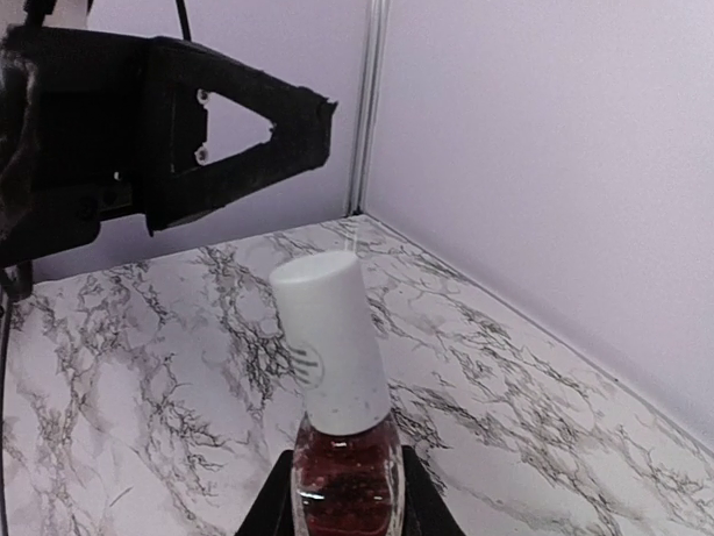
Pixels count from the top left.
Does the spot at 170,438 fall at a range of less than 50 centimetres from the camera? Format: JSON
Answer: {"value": true}
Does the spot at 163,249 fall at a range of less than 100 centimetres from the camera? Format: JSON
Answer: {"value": true}
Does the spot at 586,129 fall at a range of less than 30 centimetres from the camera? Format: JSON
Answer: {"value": false}
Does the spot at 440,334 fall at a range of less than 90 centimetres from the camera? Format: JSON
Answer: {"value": true}
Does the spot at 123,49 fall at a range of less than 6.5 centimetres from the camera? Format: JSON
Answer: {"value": false}
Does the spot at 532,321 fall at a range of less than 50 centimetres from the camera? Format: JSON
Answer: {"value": false}
